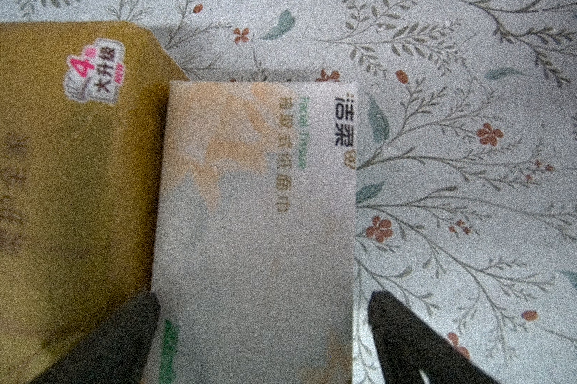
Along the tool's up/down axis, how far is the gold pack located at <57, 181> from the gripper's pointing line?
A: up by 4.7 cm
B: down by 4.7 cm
A
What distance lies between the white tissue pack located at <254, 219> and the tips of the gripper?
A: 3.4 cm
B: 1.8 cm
A
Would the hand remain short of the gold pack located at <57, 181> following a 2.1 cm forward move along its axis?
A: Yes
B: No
B
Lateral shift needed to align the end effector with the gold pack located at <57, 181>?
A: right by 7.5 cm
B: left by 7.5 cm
B
